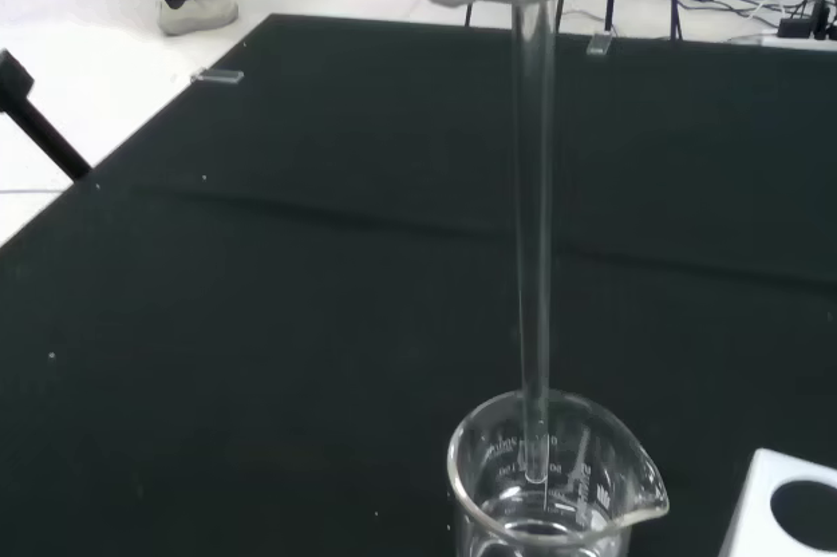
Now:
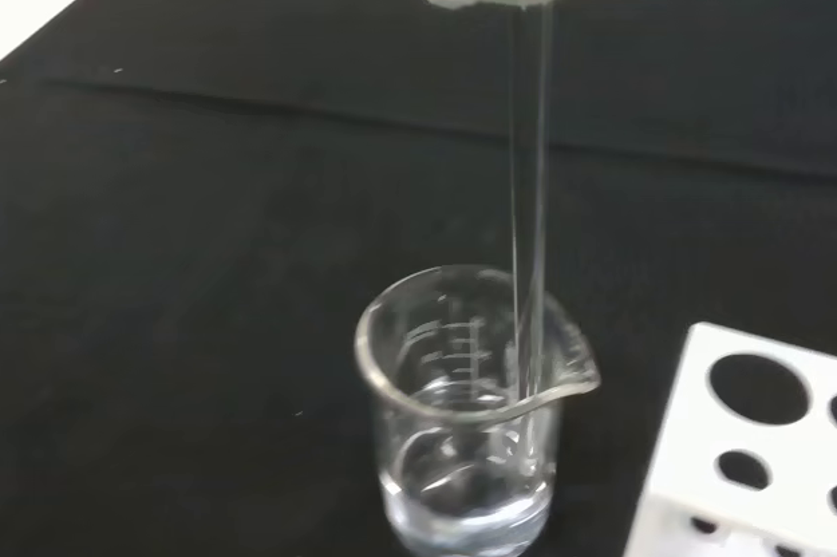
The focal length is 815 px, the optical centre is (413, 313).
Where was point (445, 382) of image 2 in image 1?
[519, 492]
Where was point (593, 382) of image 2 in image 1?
[664, 507]
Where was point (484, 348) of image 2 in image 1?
[556, 462]
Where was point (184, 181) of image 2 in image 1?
[266, 284]
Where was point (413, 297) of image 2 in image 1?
[493, 417]
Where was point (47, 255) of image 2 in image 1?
[143, 354]
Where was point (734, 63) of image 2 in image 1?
[780, 176]
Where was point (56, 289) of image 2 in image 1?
[152, 387]
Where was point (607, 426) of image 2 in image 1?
[669, 535]
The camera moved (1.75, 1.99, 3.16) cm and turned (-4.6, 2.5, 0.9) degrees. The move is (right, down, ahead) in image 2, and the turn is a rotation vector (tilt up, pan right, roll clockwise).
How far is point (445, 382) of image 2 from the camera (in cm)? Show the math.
In image 1: (519, 492)
Lens distortion: small
Corrected for the turn = (519, 492) rotated by (4.6, -2.5, -0.9) degrees = (484, 422)
Disparity in y = 422 − 382 = 40 px
Pixels from centre = 422 − 313 = 109 px
Depth = (focal length × move down − pixels from centre × move ahead) / disparity = (815 × 1.99 − 109 × 3.16) / 40 = (1621.85 − 344.44) / 40 = 1277.41 / 40 = 31.9 cm
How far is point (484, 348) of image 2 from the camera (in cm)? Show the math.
In image 1: (556, 462)
Lens distortion: small
Corrected for the turn = (556, 462) rotated by (4.6, -2.5, -0.9) degrees = (520, 393)
Disparity in y = 393 − 348 = 45 px
Pixels from centre = 393 − 313 = 80 px
Depth = (focal length × move down − pixels from centre × move ahead) / disparity = (815 × 1.99 − 80 × 3.16) / 45 = (1621.85 − 252.8) / 45 = 1369.05 / 45 = 30.4 cm
